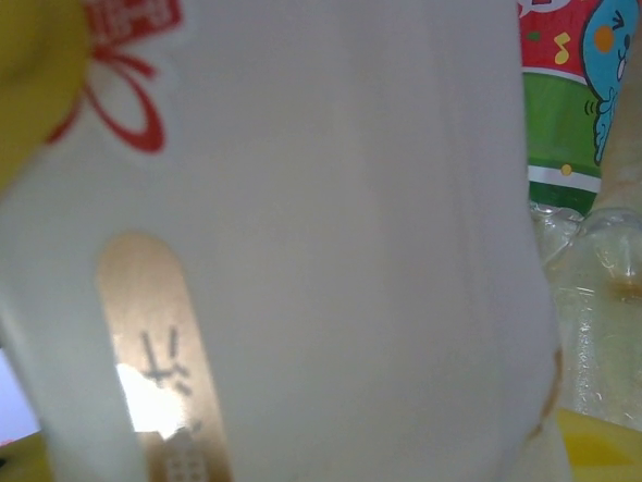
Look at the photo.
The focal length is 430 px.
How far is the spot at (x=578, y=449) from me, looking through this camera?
Approximately 6 cm.
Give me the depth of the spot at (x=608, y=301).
18 cm from the camera.
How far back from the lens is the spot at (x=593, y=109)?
It's about 15 cm away.
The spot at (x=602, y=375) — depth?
Around 17 cm.
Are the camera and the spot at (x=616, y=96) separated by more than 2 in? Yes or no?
Yes
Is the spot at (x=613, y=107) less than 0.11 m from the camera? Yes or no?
No
